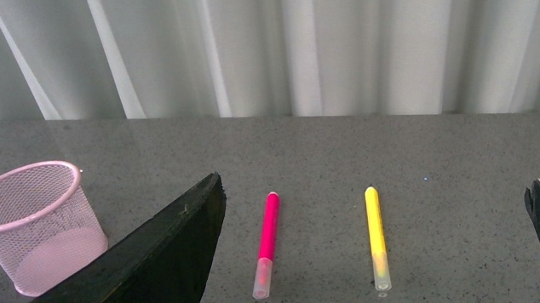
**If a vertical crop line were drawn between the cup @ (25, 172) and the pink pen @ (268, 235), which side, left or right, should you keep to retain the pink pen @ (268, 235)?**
right

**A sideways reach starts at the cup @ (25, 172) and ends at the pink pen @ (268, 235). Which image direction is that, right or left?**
right

